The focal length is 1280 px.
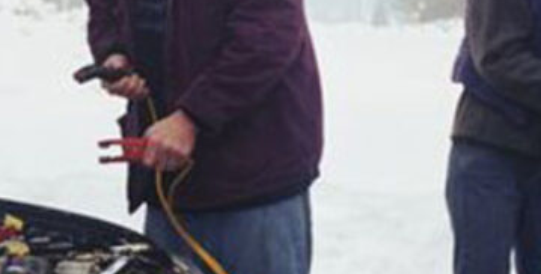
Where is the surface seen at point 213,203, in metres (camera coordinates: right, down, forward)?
(-0.15, 0.18, 3.51)

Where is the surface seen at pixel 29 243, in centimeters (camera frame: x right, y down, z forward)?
(-58, 26, 316)

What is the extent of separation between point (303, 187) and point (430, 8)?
5291cm

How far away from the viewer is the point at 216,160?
349 centimetres

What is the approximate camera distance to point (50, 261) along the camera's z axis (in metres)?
2.97

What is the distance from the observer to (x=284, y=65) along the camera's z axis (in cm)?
342

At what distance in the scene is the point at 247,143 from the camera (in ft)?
11.4

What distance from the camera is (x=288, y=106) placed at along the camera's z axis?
3.51 metres

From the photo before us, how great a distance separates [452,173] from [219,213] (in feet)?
2.58

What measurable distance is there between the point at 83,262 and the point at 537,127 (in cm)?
145

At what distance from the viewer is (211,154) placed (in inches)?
137

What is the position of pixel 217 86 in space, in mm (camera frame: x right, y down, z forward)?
(-136, -131, 3337)

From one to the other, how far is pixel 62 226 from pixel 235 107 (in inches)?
21.4

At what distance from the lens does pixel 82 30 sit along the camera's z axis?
1952 centimetres

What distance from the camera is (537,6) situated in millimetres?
3743

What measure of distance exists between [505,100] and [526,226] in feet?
1.36

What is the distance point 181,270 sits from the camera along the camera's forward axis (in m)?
3.01

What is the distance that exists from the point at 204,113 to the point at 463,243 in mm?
959
